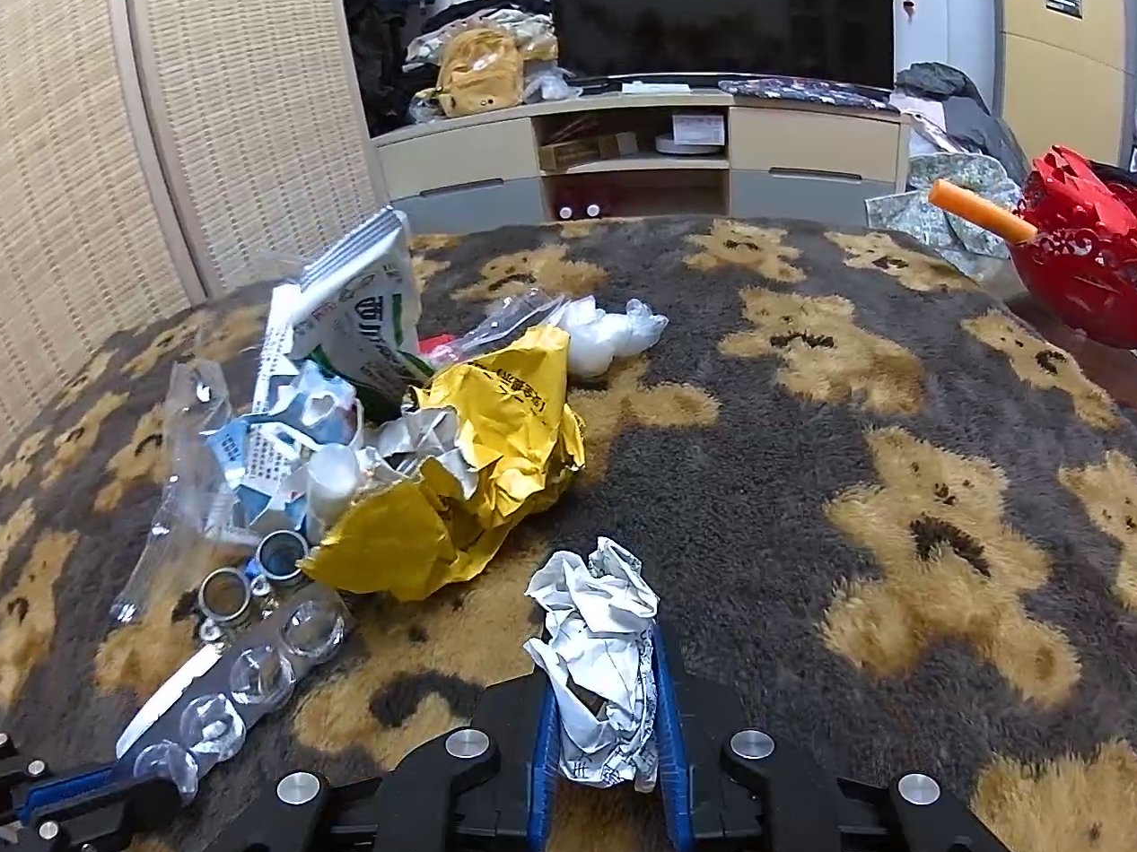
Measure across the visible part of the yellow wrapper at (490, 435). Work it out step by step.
True span ~ 10.4 cm
Edge pixels: (376, 590), (566, 334)
Apparent span = sqrt((566 - 376)**2 + (590 - 334)**2) = 319 px
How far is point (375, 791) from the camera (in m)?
0.073
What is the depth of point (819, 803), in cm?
6.4
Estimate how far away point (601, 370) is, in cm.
26.0
